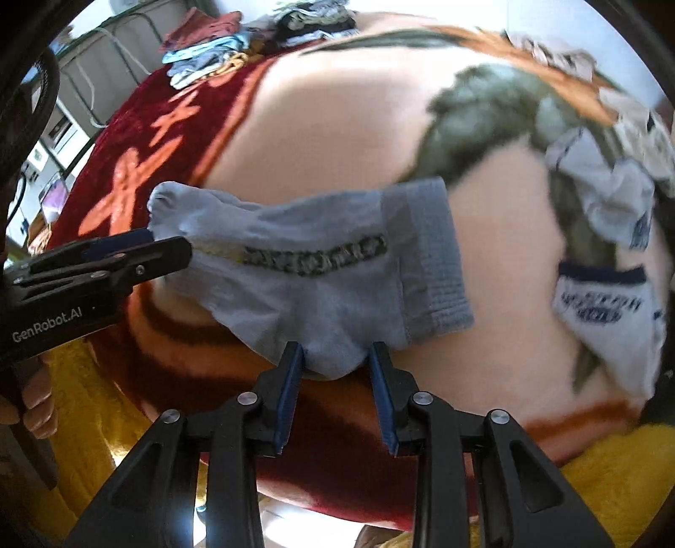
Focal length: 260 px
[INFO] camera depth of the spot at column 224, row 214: 0.148 meters
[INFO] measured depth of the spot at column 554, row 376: 0.100 meters
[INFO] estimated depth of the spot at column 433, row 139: 0.151 meters
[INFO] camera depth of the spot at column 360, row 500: 0.105 meters
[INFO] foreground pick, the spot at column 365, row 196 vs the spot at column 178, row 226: the spot at column 365, row 196
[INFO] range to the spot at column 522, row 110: 0.142 meters
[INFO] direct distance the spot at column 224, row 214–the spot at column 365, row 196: 0.088 meters
